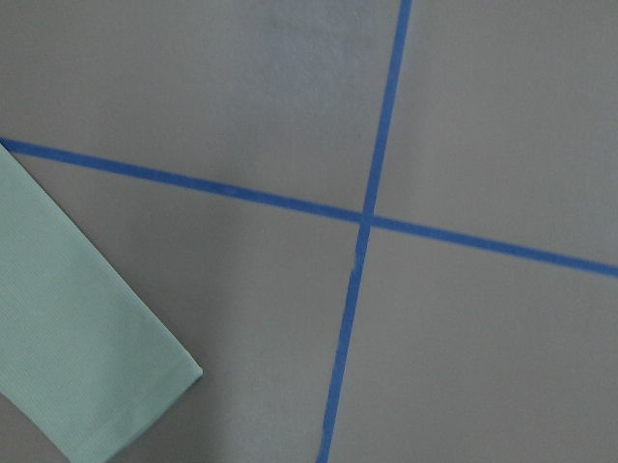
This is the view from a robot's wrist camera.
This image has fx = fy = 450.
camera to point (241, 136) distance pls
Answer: 15.3 inches.
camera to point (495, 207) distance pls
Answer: 15.9 inches.
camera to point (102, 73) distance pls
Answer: 15.0 inches.
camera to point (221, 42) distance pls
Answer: 15.4 inches.
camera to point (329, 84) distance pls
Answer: 15.7 inches.
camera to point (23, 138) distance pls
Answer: 14.6 inches.
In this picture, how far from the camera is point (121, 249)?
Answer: 14.7 inches.
